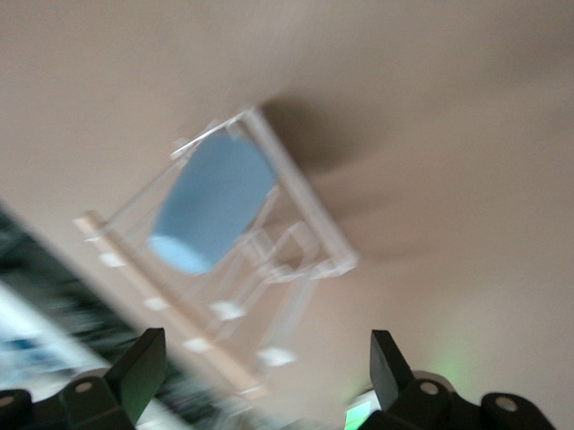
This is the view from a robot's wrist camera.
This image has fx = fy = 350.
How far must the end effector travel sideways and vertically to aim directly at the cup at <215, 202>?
4.7 centimetres left; 6.5 centimetres up

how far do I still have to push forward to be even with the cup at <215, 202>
about 10.8 centimetres

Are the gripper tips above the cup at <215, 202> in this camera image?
no

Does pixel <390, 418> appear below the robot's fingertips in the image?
yes

